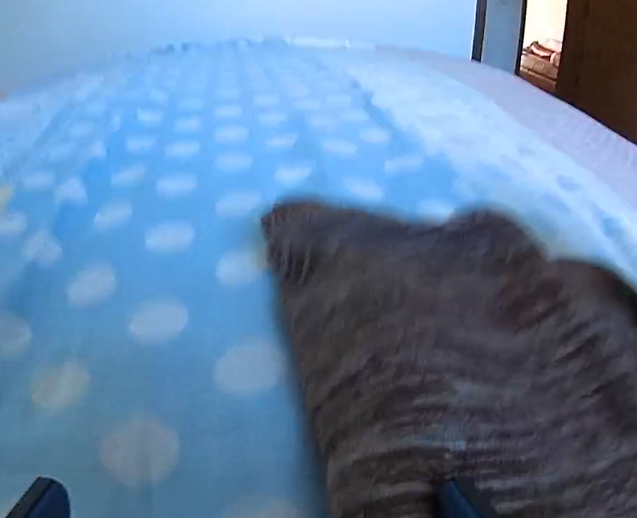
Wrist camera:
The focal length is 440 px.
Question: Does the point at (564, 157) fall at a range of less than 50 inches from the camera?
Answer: Yes

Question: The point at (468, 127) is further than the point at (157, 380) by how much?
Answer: Roughly 13.2 inches.

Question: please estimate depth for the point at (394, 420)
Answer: 5.1 inches from the camera.

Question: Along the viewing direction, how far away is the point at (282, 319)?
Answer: Somewhere near 8.4 inches.

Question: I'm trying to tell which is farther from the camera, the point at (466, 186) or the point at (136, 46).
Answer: My answer is the point at (136, 46).

